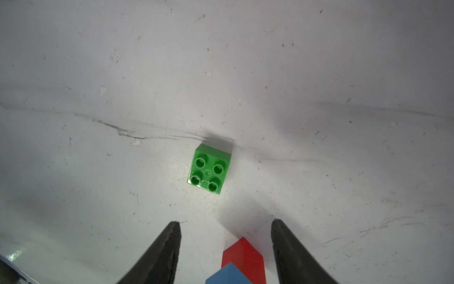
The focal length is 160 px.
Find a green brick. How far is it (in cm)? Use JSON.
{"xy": [210, 164], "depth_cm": 13.9}
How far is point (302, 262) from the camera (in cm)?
6.4
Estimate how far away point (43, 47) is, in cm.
15.2
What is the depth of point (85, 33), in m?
0.145
